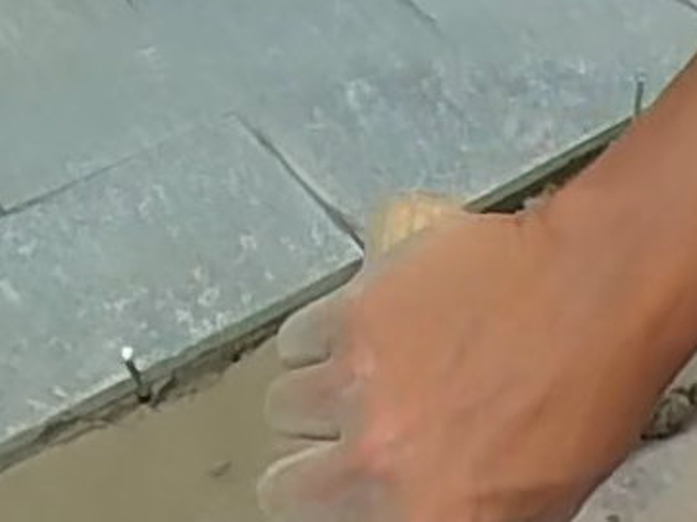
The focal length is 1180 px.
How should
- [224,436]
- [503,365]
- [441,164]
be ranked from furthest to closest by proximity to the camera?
[441,164], [224,436], [503,365]

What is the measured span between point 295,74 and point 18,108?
0.172 m

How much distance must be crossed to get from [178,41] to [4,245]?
19.3 cm

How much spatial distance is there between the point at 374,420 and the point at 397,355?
0.74 inches

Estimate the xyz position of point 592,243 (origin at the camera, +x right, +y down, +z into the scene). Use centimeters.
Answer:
(6.9, -0.5, 33.1)

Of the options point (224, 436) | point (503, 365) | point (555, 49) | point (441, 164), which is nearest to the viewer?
point (503, 365)

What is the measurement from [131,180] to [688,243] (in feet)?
1.445

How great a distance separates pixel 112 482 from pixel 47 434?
44 mm

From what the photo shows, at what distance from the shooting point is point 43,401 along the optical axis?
601 mm

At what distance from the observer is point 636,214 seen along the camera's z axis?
12.99 inches

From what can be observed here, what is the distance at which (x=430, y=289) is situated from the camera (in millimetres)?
326

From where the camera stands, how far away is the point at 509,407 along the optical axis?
0.315 metres

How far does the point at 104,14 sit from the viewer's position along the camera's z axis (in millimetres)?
818

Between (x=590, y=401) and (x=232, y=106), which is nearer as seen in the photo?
(x=590, y=401)

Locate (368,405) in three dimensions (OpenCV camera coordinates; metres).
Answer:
(0.006, 0.037, 0.312)

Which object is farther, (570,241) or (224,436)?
(224,436)

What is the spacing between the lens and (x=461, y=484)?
0.307 meters

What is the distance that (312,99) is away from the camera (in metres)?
0.736

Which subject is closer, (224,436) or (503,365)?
(503,365)

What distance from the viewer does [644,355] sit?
12.79 inches

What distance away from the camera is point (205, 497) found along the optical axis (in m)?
0.574

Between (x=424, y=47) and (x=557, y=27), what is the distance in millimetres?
92

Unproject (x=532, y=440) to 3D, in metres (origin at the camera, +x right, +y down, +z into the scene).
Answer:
(0.049, 0.047, 0.315)
